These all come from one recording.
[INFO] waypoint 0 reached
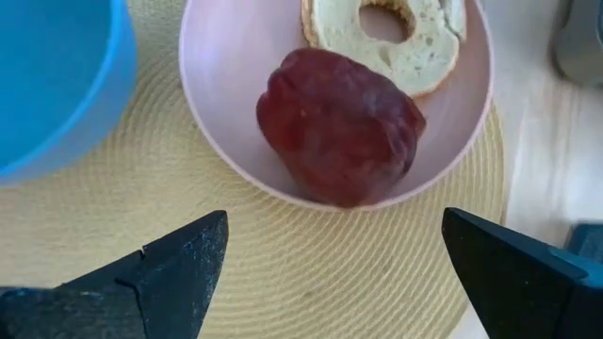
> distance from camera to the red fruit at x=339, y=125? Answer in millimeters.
123 mm
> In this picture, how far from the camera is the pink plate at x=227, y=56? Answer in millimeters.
201 mm
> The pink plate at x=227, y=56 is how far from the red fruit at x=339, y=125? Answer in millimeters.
117 mm
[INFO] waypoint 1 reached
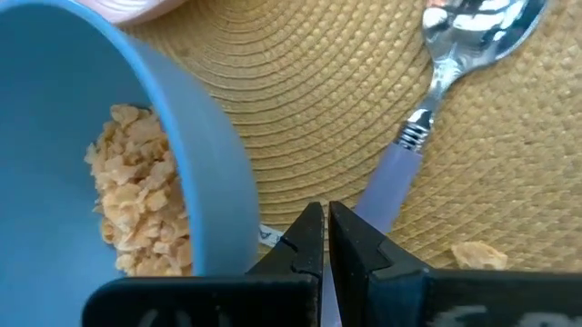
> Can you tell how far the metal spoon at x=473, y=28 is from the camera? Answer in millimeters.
95 mm
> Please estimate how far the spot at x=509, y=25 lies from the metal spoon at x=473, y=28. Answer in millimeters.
10 mm
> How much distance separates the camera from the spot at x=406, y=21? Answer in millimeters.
109 mm
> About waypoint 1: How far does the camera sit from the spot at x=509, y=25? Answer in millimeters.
92 mm
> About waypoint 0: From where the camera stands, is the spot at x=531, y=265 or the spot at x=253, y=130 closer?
The spot at x=531, y=265
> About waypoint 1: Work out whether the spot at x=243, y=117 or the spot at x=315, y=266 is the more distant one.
The spot at x=243, y=117
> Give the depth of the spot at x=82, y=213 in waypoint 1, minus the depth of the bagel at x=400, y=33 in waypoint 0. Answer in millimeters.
-40 mm
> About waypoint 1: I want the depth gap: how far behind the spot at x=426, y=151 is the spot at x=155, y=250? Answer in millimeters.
25 mm
